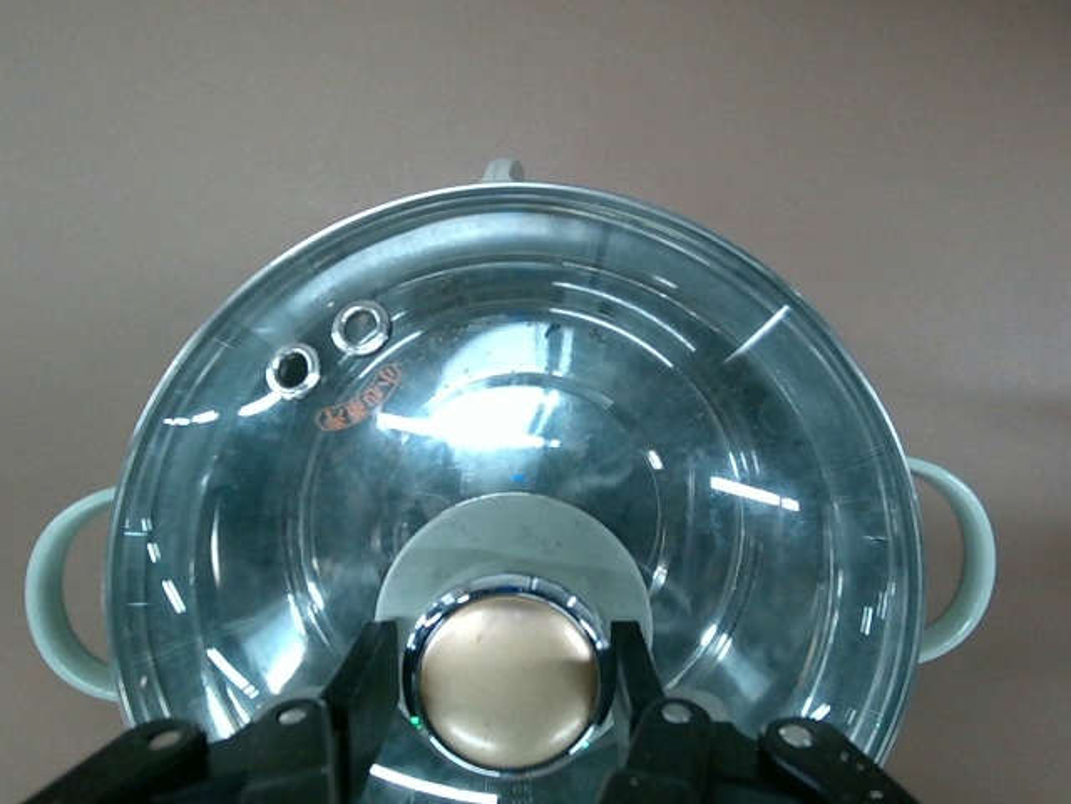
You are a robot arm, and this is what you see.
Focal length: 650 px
open gripper how much for the tan knob? (in millimeters) No need to be exact. Format: JSON
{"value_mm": 39}
Is it the lid or the tan knob that's farther from the camera? Format: JSON
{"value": "lid"}
